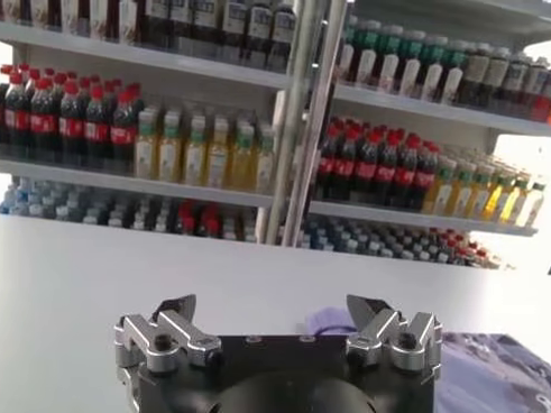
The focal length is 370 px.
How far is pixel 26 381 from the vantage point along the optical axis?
0.286 meters

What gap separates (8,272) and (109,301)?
13.1cm

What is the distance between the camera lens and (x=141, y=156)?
1.060 m

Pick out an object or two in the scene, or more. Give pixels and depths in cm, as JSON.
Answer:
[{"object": "shirt", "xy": [520, 370], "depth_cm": 44.6}]

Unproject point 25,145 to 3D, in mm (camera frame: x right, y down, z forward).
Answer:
(-709, -173, 998)

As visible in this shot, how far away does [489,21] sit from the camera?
4.528 ft

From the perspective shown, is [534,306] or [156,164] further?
[156,164]

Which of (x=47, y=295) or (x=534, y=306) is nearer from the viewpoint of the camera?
(x=47, y=295)

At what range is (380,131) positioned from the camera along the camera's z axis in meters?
1.308

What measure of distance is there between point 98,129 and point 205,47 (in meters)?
0.384

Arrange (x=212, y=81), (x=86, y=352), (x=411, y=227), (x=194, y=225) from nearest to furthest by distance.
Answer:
1. (x=86, y=352)
2. (x=194, y=225)
3. (x=212, y=81)
4. (x=411, y=227)

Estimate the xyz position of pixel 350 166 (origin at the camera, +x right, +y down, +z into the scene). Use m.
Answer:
(0.236, -0.125, 1.196)

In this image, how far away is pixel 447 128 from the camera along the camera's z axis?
1.606 m

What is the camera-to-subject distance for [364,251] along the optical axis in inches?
51.04

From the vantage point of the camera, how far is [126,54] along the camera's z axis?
986 millimetres

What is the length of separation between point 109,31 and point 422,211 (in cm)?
111.8

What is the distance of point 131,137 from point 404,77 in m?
0.845

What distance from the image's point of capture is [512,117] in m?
1.286
